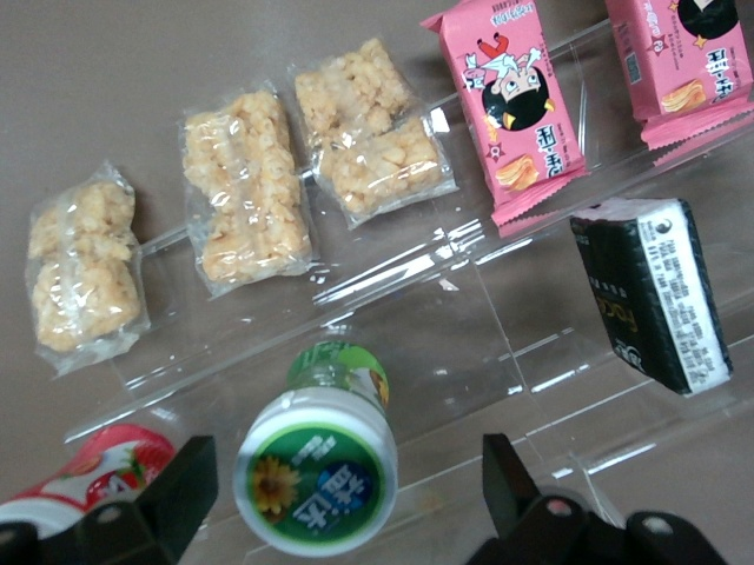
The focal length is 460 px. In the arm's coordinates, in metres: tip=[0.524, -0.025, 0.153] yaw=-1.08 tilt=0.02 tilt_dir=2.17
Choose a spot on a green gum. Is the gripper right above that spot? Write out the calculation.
Green gum: pixel (315, 477)
Spot straight below the gripper: (353, 438)
Gap right in the image ≈ -0.013 m
Gap up in the image ≈ -0.009 m
Image right, in the arm's axes = (cos(yaw), sin(yaw)) = (cos(-1.08), sin(-1.08)) = (0.471, -0.882)
Image up, in the arm's axes = (-sin(yaw), cos(yaw)) = (0.882, 0.471)
Move = gap right × image right + gap up × image up = -0.013 × (0.471, -0.882) + (-0.009) × (0.882, 0.471) = (-0.014, 0.007) m
New position = tip + move = (0.524, -0.025) + (-0.014, 0.007) = (0.510, -0.018) m
Distance to move = √((-0.014)² + 0.007²) = 0.016 m
Lined up (within 0.02 m)? 0.016 < 0.02, so yes
